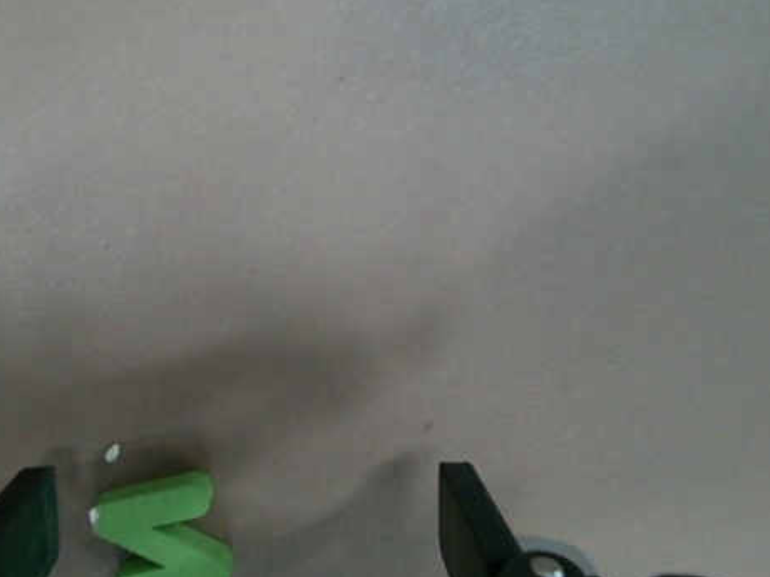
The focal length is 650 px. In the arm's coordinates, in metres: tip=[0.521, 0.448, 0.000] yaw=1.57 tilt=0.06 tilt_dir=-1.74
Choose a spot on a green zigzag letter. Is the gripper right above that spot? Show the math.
Green zigzag letter: pixel (179, 562)
Where the gripper would land: (249, 467)
Gap right in the picture ≈ -0.017 m
Gap up in the picture ≈ -0.022 m
Picture right, in the arm's axes = (cos(yaw), sin(yaw)) = (cos(1.57), sin(1.57)) = (0.001, 1.000)
Picture up, in the arm's axes = (-sin(yaw), cos(yaw)) = (-1.000, 0.001)
Move = gap right × picture right + gap up × picture up = -0.017 × (0.001, 1.000) + (-0.022) × (-1.000, 0.001) = (0.022, -0.017) m
Goal = tip + move = (0.521, 0.448) + (0.022, -0.017) = (0.543, 0.431) m
Length of the move = √(0.022² + (-0.017)²) = 0.028 m
Lined up (within 0.02 m)? 0.028 ≥ 0.02, so no
